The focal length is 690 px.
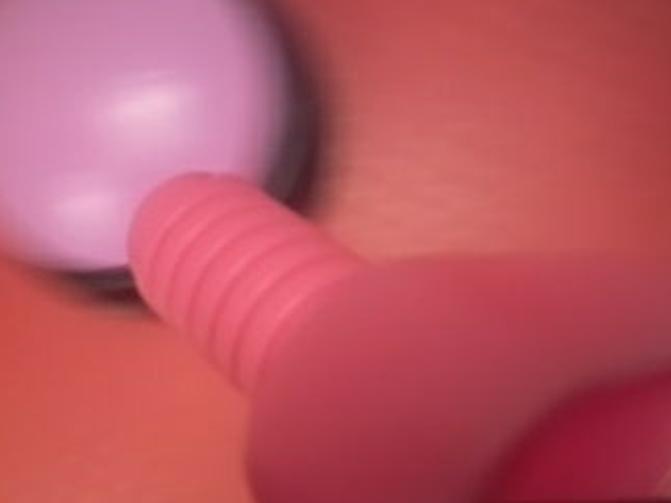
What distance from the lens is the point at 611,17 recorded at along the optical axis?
0.177m

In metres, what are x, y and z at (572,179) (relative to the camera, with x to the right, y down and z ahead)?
(0.059, -0.018, 0.173)

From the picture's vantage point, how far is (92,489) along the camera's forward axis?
0.182 m

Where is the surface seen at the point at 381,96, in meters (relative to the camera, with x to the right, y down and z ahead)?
(0.012, -0.040, 0.182)

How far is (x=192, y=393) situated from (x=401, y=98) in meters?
0.094

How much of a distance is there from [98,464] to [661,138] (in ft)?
0.558

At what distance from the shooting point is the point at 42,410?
18.6 centimetres

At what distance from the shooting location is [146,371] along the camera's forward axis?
0.601 ft

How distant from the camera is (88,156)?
156 millimetres

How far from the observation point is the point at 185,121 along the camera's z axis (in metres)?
0.155

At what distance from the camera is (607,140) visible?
17.3 centimetres

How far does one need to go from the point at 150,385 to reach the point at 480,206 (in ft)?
0.323

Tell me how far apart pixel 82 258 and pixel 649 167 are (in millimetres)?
138

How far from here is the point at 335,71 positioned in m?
0.185

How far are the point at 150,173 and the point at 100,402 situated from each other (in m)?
0.068

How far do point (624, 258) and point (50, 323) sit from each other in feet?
0.497

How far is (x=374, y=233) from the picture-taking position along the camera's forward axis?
178 mm

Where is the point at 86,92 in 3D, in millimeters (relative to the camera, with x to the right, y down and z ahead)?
(-55, -35, 158)
